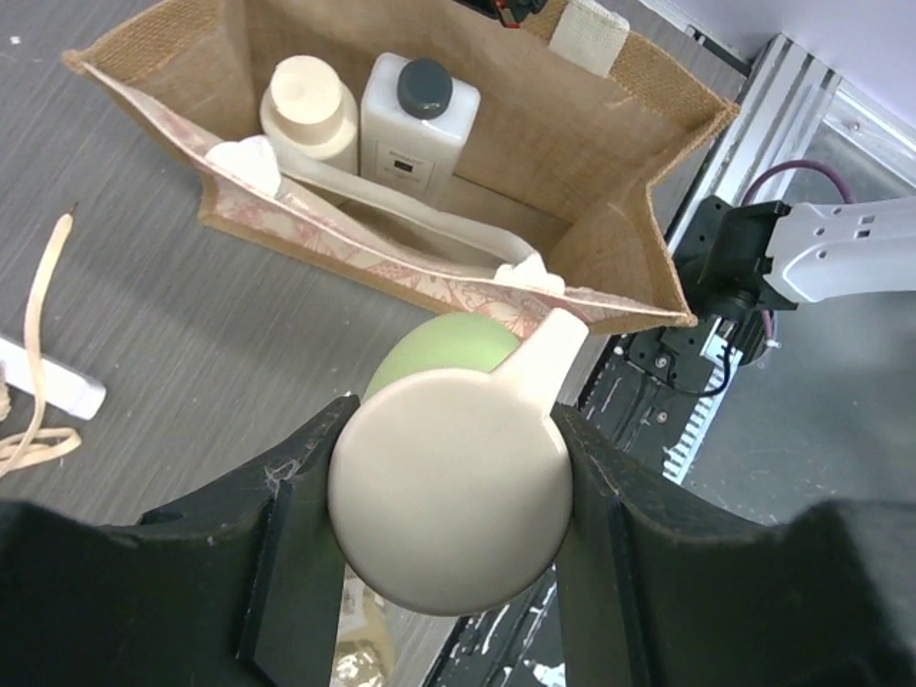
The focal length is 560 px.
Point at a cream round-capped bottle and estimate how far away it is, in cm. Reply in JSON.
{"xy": [309, 113], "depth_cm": 36.6}
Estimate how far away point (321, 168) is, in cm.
38.1
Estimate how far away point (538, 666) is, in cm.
52.4
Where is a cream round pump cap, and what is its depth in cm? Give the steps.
Location: (450, 480)
Opposite edges: (335, 448), (569, 468)
Apparent span = √((569 − 335)² + (468 − 448)²) = 235 px
Physical span ≈ 4.8 cm
Distance from the camera = focal length × physical span / apparent span = 560 × 4.8 / 235 = 11.4 cm
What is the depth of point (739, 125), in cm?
60.4
